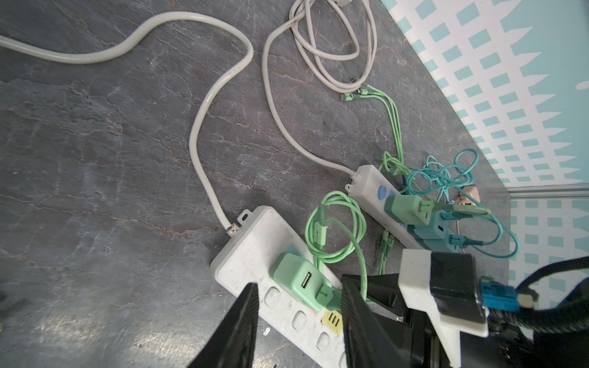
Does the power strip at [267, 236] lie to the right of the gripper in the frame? No.
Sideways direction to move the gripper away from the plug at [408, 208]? Left.
